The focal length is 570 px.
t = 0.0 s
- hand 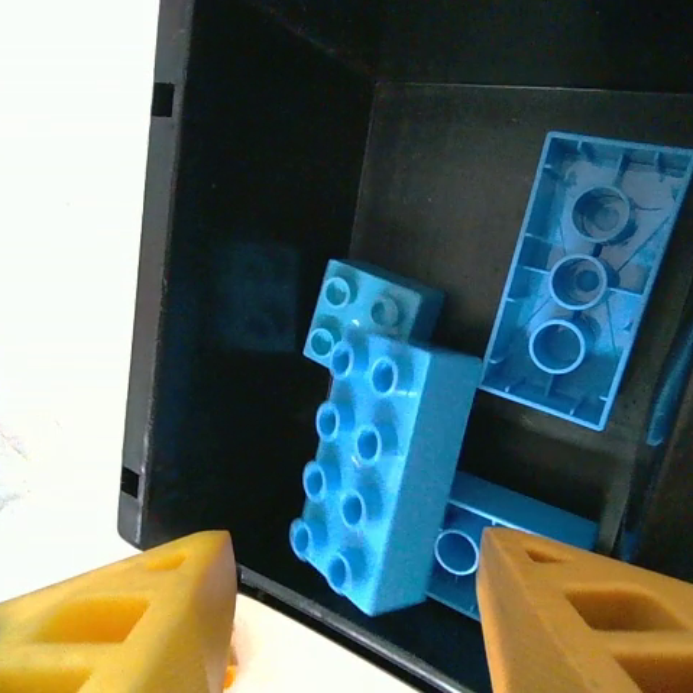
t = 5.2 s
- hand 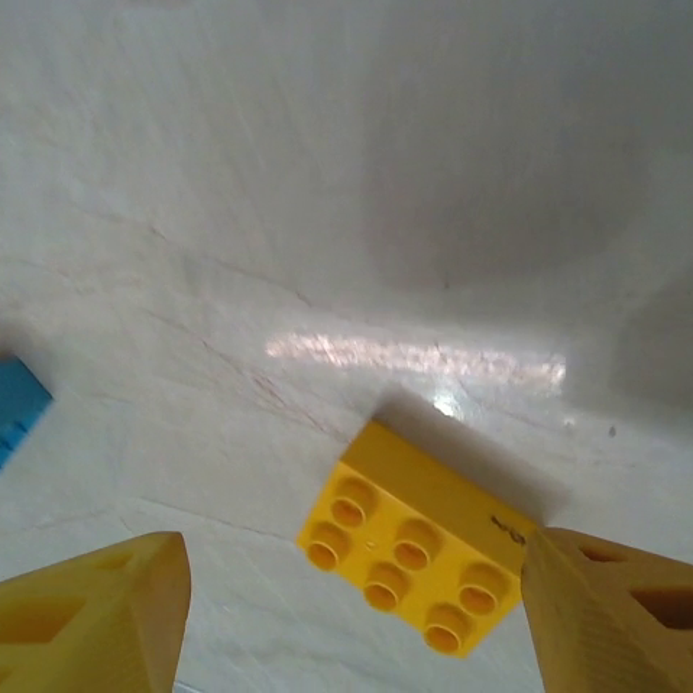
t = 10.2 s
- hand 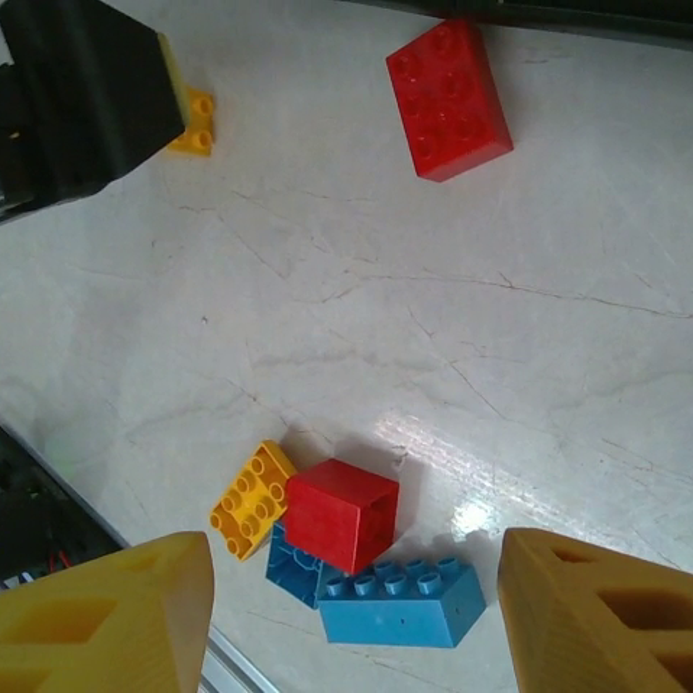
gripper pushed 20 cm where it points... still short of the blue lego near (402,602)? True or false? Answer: False.
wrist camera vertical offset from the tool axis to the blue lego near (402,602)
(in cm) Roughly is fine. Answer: Shift 12 cm down to line up.
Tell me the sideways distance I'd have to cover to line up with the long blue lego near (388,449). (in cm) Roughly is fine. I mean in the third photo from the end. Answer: My estimate is 1 cm to the right.
